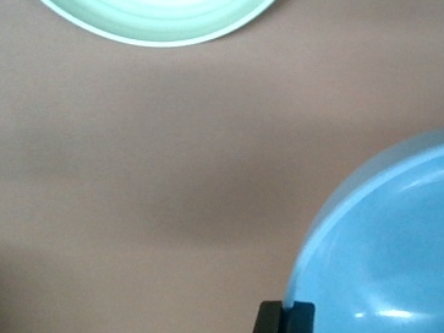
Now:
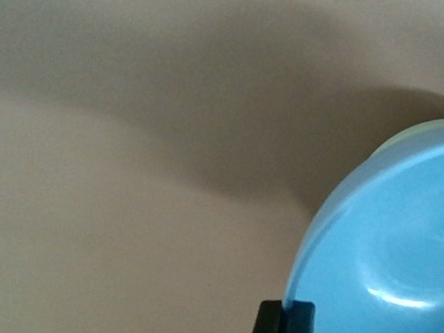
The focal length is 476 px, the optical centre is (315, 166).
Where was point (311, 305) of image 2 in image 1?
on the gripper
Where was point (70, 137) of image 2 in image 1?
out of view
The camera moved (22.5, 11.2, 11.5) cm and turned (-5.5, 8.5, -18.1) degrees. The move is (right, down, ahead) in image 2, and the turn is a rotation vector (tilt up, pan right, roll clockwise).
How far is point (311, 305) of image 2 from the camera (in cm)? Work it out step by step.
In image 1: it moves with the camera, so can't triangulate
Estimated depth ≈ 15.9 cm
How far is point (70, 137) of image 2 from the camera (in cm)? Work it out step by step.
In image 1: out of view, so can't triangulate
Estimated depth ≈ 30.7 cm
